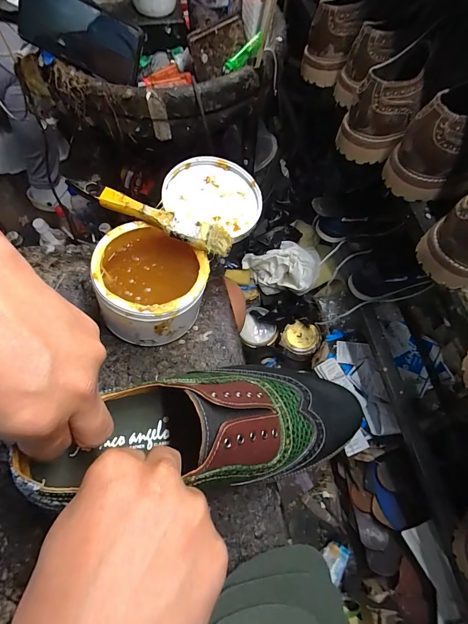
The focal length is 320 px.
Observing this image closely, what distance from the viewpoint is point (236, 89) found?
1.557 feet

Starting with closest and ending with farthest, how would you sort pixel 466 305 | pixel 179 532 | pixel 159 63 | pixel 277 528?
pixel 179 532
pixel 277 528
pixel 466 305
pixel 159 63

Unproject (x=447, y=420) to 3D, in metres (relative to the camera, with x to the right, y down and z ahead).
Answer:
(0.398, 0.201, 0.589)

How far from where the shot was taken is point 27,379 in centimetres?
16.1

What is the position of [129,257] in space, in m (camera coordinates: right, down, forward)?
(-0.108, -0.056, 0.328)

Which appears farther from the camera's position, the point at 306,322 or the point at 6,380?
the point at 306,322

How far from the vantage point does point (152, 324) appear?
290 mm

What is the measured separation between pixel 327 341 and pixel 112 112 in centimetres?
60.2

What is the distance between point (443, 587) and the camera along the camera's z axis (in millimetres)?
501

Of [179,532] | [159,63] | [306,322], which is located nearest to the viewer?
[179,532]

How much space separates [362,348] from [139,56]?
686mm

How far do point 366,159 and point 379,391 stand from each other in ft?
1.48

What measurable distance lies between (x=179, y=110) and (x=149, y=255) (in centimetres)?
27.2

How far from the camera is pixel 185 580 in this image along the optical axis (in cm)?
14.0

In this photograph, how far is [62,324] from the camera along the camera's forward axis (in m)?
0.19

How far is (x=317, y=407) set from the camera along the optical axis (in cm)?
28.4

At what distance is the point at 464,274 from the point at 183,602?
1.260 feet

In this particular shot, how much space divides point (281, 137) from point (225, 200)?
2.785 ft

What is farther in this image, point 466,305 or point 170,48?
point 170,48

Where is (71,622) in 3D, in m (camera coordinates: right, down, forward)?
(-0.061, 0.117, 0.119)

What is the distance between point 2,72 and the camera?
0.76 m

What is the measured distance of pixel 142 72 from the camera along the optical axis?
1.570ft

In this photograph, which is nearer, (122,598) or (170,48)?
(122,598)
